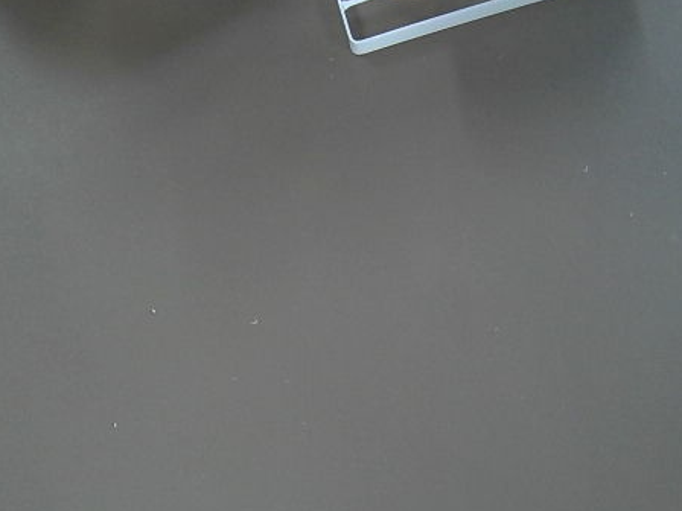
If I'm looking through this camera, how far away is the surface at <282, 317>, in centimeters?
38.8
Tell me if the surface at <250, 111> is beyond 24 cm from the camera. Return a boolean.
True
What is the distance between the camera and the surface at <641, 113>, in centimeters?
39.1
